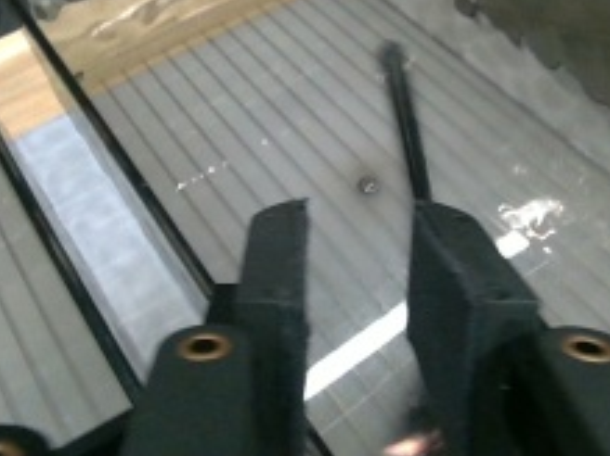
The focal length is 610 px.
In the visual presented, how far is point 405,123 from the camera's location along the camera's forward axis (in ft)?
0.781

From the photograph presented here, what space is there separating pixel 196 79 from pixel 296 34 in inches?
1.97

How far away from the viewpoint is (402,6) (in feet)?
0.902

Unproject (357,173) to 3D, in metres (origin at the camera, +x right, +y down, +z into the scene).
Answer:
(0.020, -0.021, 0.227)

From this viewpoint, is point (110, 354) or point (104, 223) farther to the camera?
point (104, 223)

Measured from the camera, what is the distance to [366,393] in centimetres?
18.4

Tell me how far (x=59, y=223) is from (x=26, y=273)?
0.022m

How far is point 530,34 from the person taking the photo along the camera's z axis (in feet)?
0.769

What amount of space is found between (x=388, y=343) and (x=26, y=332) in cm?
12.0

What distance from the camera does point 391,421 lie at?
0.179 m

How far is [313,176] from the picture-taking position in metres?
0.228

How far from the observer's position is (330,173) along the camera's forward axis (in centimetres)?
22.8

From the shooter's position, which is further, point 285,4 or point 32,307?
point 285,4

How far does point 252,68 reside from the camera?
0.859 ft

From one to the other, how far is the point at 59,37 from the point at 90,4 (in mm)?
19

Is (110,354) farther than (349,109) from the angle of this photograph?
No

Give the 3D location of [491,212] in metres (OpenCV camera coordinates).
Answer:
(0.066, -0.006, 0.214)

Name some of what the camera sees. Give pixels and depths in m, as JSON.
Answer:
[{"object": "thin black utensil", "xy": [410, 132], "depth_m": 0.236}]
